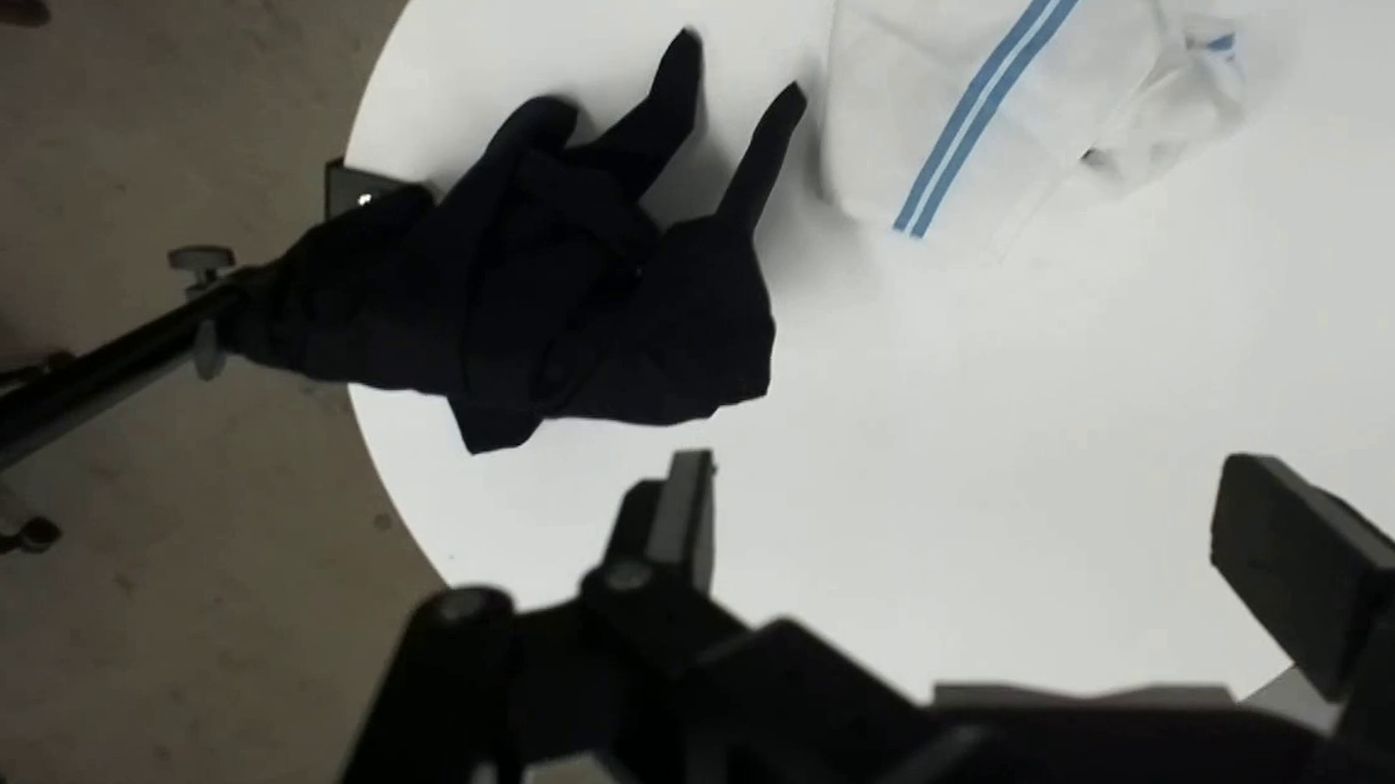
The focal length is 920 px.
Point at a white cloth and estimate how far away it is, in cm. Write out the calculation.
Location: (1034, 51)
Opposite edges: (828, 88), (1241, 88)
Span in the image = 1241 - 828 = 413 px
True span ≈ 27.0 cm
Distance = focal length · true span / span in the image = 920 · 27.0 / 413 = 60.1 cm
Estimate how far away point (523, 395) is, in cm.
48.9
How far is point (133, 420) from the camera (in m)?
1.895
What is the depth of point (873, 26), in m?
0.623
